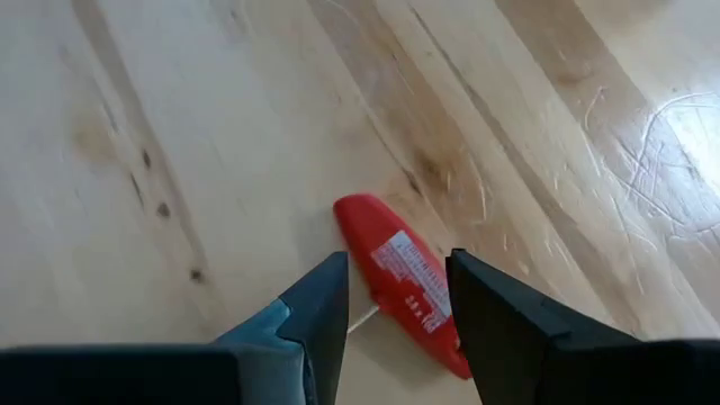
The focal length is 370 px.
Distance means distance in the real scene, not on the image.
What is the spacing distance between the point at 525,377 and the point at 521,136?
12.8 cm

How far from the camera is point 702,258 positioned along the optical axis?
168 mm

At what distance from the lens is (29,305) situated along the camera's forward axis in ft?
0.391

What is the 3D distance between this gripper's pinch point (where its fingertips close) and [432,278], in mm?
25

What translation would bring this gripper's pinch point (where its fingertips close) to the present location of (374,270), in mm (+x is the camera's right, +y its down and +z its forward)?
(-8, 5, 20)

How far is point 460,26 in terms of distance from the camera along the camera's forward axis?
176 millimetres

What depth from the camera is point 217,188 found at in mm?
138

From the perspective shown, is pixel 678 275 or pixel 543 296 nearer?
pixel 543 296

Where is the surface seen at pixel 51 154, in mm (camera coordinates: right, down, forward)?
(-115, -18, 131)

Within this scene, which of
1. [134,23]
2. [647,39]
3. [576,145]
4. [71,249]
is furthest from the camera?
[647,39]

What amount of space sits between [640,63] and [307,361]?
0.740 feet

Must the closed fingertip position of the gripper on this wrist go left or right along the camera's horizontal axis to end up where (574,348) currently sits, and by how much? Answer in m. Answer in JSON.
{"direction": "right", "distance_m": 0.019}

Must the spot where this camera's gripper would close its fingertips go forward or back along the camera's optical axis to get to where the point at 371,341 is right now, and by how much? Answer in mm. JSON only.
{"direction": "forward", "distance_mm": 26}

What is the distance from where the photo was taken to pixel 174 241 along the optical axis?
0.431 ft

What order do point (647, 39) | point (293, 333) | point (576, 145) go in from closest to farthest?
point (293, 333)
point (576, 145)
point (647, 39)

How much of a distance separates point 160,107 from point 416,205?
0.358 feet

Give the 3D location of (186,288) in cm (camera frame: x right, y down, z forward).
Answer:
(-6.4, 3.0, 12.8)

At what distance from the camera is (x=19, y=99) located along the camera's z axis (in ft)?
0.438

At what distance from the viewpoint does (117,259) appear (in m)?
0.127

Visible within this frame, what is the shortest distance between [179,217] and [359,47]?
0.104m

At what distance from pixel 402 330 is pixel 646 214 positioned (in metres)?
0.129

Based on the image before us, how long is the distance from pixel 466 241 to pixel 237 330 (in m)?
0.109

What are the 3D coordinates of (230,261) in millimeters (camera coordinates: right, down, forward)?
(-50, 21, 133)

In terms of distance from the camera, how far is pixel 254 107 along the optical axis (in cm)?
14.9

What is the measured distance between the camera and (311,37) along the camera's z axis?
160 mm

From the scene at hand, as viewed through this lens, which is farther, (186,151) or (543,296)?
(186,151)
